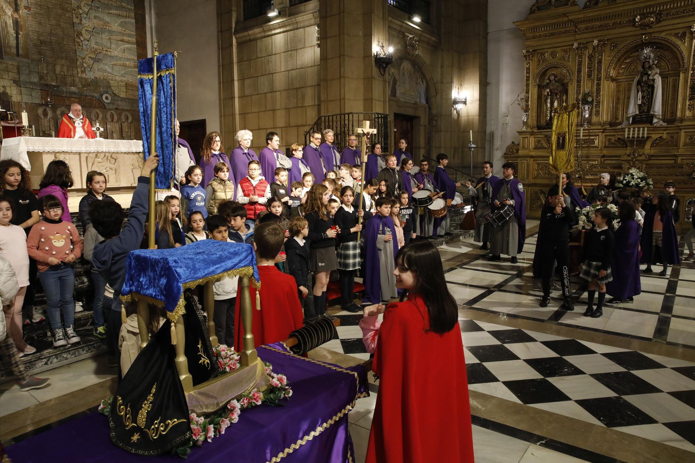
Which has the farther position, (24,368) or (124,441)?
(24,368)

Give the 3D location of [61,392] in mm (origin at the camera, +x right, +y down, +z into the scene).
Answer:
(-2362, 1330, 3875)

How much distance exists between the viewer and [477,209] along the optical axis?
376 inches

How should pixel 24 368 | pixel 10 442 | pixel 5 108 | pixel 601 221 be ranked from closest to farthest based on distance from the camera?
pixel 10 442 < pixel 24 368 < pixel 601 221 < pixel 5 108

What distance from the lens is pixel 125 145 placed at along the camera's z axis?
810cm

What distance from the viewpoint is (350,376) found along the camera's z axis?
230cm

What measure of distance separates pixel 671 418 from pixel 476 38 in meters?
14.9

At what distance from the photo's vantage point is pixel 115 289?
3400 millimetres

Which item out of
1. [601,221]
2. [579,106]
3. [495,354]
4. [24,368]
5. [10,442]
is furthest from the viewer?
[579,106]

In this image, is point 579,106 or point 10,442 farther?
point 579,106

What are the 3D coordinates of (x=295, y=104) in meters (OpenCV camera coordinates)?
(-1.48, -3.63, 13.41)

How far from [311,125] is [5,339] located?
34.0 ft

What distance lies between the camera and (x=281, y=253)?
4.48 meters

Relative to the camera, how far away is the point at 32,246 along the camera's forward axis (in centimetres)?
439

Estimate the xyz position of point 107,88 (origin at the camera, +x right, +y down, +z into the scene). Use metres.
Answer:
(-6.55, -3.90, 12.82)

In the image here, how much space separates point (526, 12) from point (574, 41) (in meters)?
2.15

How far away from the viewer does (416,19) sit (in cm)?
1440

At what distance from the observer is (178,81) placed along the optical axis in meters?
15.2

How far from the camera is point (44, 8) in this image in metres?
11.5

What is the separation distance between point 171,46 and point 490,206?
11855 millimetres

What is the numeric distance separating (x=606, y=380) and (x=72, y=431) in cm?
410

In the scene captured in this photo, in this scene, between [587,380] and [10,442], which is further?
[587,380]

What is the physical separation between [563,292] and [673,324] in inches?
48.1
